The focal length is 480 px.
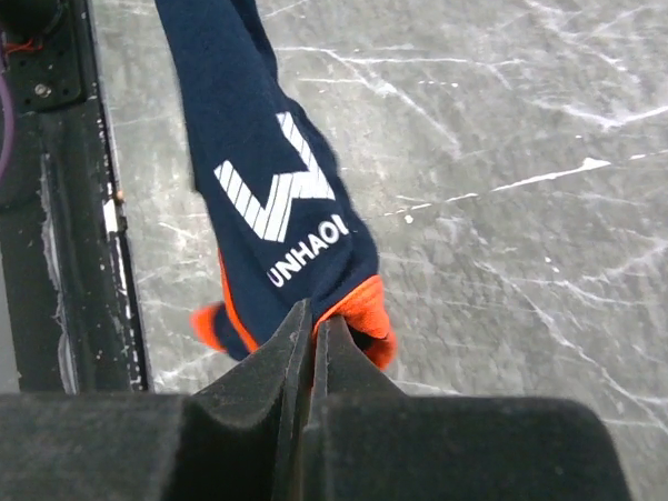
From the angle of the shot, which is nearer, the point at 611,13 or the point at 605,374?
the point at 605,374

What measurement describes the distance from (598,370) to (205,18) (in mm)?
392

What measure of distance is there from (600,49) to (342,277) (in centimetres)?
40.3

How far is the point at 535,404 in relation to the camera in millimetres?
34

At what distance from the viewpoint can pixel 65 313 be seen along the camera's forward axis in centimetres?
44.3

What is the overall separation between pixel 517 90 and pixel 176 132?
314mm

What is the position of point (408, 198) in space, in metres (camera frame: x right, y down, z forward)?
(0.065, -0.046, 0.425)

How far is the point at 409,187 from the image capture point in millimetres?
426

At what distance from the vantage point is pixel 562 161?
0.414 metres

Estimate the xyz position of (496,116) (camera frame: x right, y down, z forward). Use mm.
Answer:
(143, -118, 424)

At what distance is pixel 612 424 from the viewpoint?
0.387 m

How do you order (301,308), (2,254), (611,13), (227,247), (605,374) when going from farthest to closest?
(2,254) > (611,13) > (605,374) > (227,247) > (301,308)

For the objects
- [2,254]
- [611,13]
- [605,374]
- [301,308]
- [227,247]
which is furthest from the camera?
[2,254]

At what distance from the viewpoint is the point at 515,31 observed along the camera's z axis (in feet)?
1.412

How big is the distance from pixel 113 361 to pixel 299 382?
409 millimetres

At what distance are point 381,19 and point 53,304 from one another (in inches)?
15.84

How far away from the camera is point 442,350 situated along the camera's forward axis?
1.338ft

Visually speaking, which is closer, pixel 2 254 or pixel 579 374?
pixel 579 374

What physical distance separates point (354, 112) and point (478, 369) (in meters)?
0.250

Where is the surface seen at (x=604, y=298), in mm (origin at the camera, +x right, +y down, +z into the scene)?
(225, 40, 398)

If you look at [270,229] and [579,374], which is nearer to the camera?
[270,229]

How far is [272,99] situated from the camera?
0.147 m

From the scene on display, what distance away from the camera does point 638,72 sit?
41.5 cm
